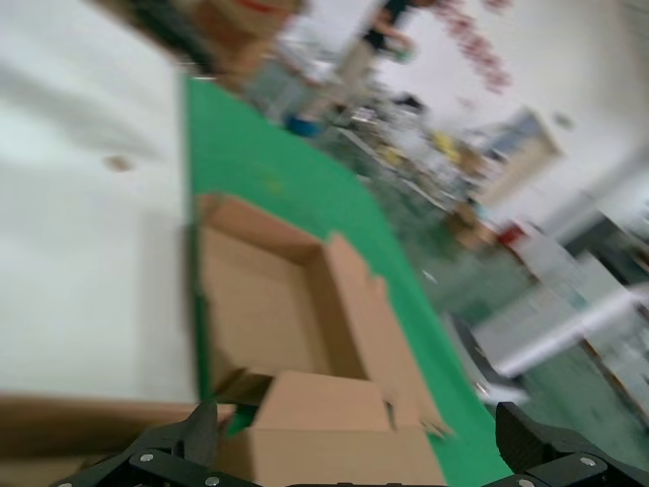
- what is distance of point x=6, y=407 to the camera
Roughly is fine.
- 21 cm
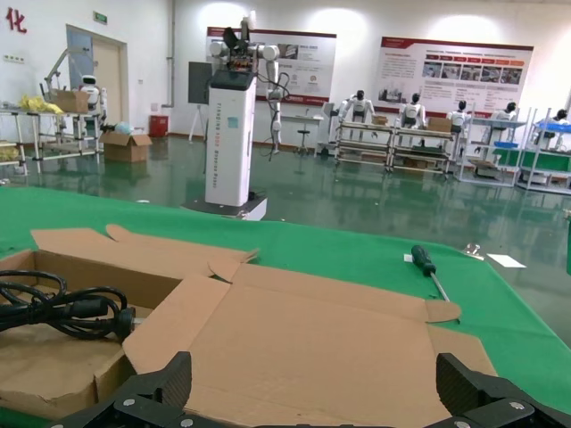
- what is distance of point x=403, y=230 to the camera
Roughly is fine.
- 324 cm
